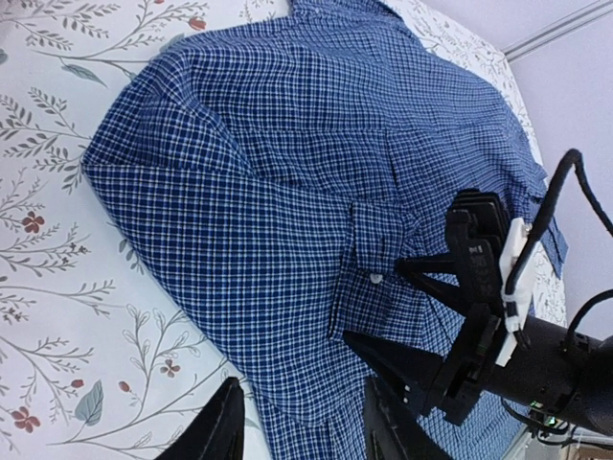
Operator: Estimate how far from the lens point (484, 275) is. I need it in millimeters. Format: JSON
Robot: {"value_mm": 137}
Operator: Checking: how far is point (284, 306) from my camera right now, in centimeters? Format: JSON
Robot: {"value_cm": 20.5}
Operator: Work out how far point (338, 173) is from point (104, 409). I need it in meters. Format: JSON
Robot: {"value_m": 0.249}
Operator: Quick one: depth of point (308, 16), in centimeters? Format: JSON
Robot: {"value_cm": 27.6}
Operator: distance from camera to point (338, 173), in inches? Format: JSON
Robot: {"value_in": 10.6}
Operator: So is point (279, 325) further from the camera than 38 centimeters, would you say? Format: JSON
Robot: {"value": false}
